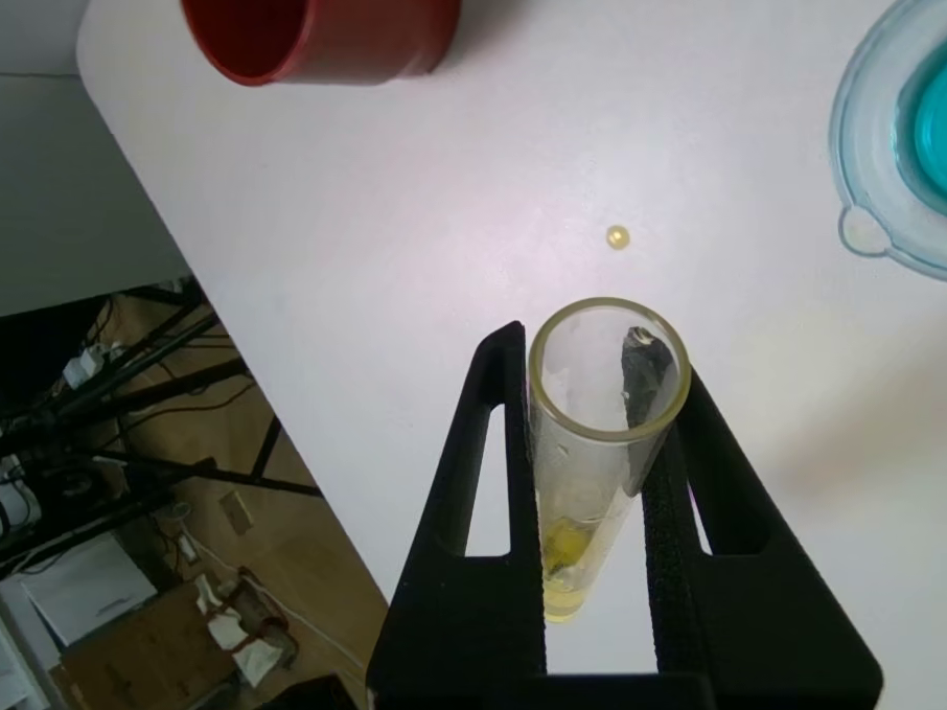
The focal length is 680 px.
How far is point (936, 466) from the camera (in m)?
0.25
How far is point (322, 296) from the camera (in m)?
0.41
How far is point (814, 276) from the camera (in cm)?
25.4
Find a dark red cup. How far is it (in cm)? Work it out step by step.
Location: (365, 43)
Endpoints: (197, 42), (449, 42)
Span in pixels = 449 - 197 = 252 px
Physical span: about 10.4 cm
Distance from the camera = focal length * physical span / span in pixels = 680 * 10.4 / 252 = 28.1 cm
